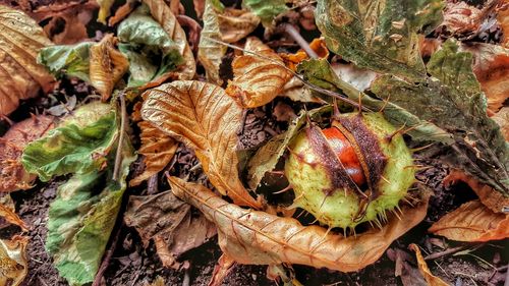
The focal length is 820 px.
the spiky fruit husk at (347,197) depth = 12.7 inches
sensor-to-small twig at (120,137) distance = 15.3 inches
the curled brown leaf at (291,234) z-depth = 13.4 inches
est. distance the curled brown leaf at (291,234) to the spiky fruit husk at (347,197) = 1.3 inches
